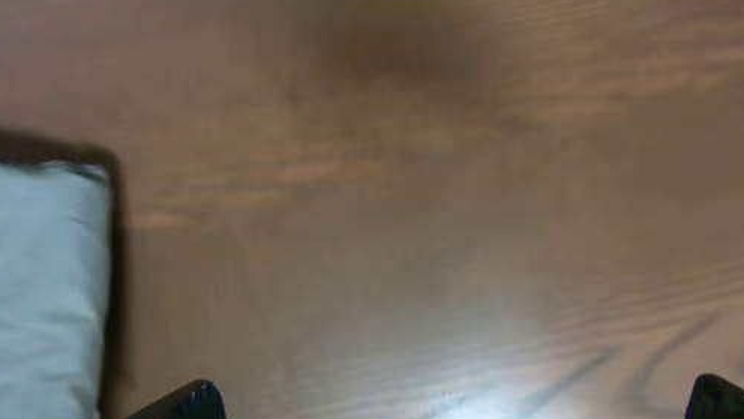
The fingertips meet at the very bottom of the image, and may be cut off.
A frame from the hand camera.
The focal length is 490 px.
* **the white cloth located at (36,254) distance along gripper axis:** 0.191 meters.
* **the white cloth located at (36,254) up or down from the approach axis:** Down.
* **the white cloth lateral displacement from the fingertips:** Left: 0.254 meters.
